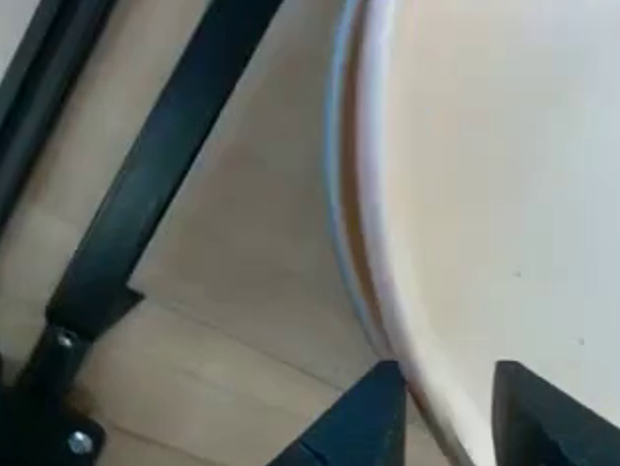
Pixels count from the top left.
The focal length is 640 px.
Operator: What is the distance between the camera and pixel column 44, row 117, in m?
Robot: 0.292 m
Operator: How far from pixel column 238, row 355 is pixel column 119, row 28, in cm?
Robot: 15.6 cm
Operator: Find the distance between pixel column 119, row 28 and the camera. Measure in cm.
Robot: 29.4 cm
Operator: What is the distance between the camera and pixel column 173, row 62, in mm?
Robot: 297 mm
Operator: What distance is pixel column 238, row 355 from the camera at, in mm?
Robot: 319 mm
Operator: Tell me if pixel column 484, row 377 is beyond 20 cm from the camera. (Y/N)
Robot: N
